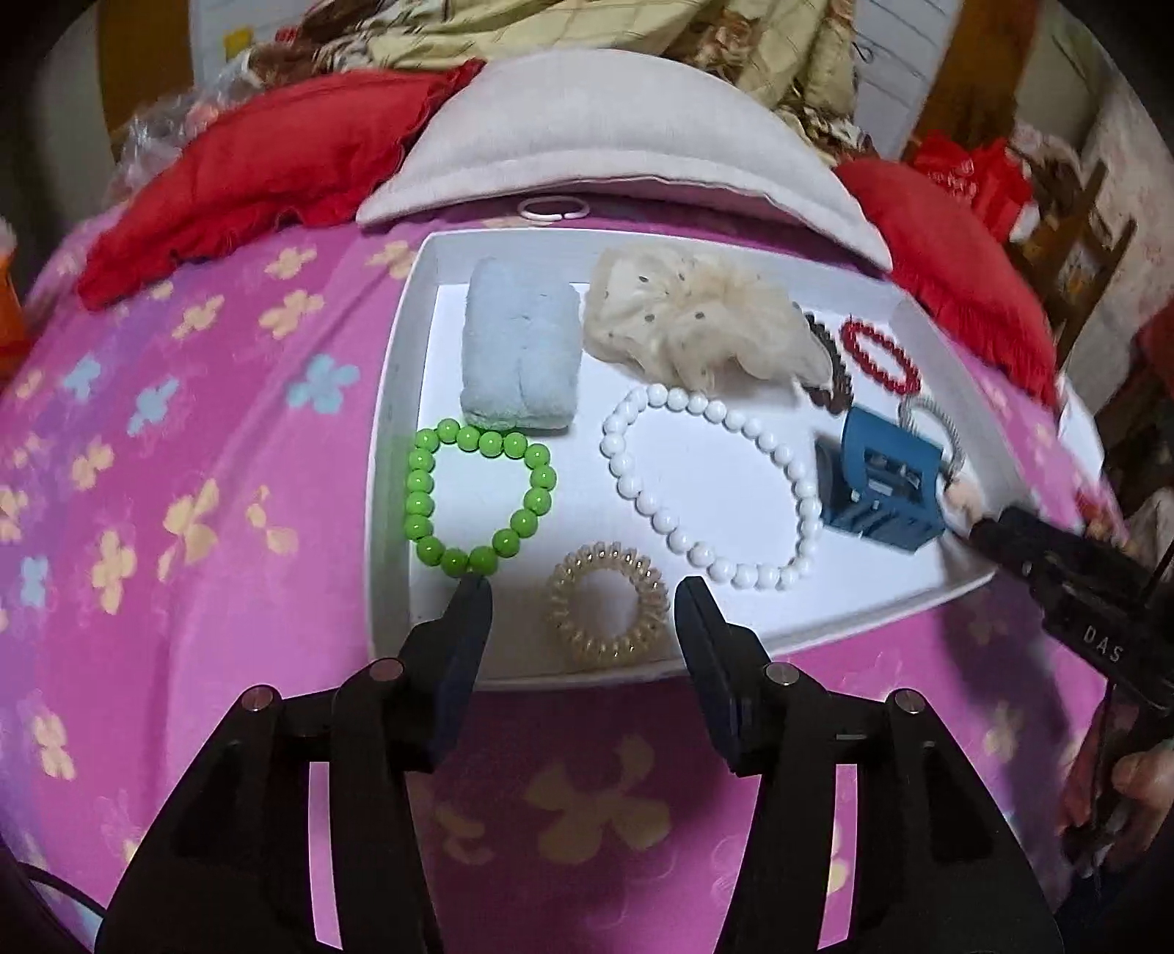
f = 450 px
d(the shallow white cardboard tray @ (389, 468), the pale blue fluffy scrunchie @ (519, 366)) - 5.6cm
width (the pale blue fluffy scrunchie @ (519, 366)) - 4.4cm
